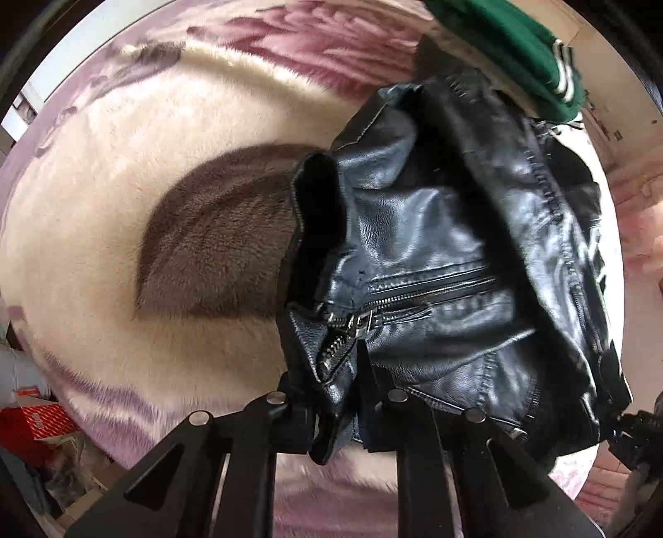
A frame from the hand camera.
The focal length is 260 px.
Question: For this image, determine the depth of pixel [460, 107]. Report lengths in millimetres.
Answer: Pixel [460, 107] lies at roughly 165 millimetres from the camera.

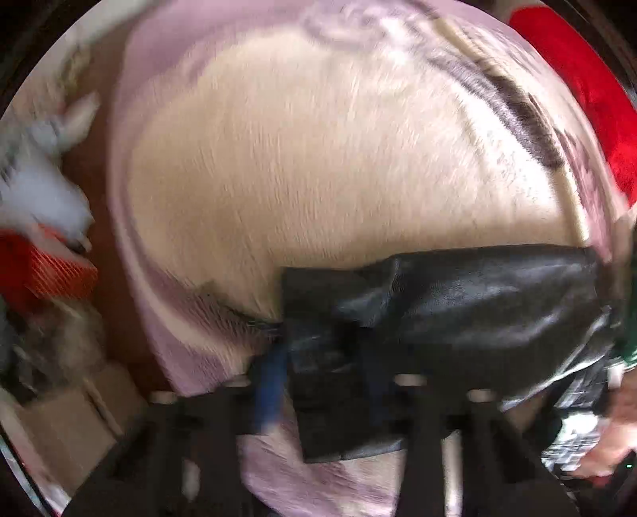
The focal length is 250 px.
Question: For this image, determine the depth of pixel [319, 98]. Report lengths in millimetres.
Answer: Pixel [319, 98] lies at roughly 130 millimetres from the camera.

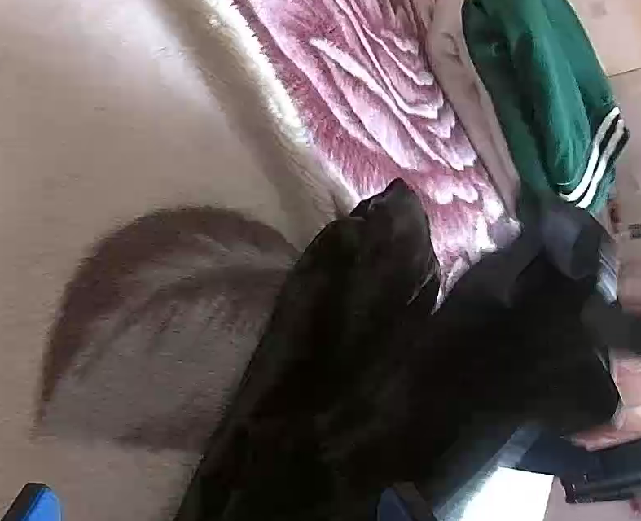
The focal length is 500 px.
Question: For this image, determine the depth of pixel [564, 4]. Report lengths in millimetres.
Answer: Pixel [564, 4] lies at roughly 551 millimetres from the camera.

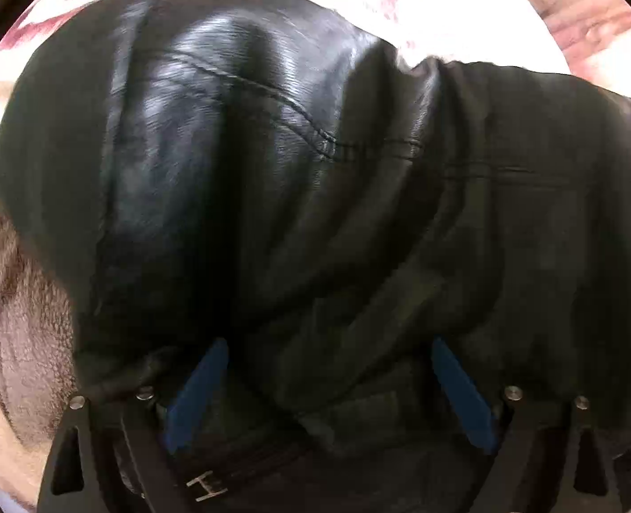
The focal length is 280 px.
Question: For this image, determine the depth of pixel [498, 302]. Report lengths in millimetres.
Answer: Pixel [498, 302] lies at roughly 91 millimetres from the camera.

